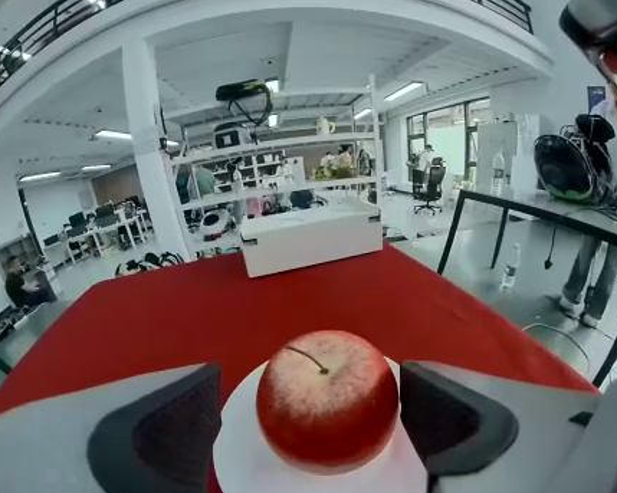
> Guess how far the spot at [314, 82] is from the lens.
369 cm
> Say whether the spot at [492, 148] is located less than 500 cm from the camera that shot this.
yes
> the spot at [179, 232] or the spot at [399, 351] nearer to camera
the spot at [399, 351]
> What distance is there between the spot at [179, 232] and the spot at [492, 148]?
510 cm
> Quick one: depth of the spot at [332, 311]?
26 cm
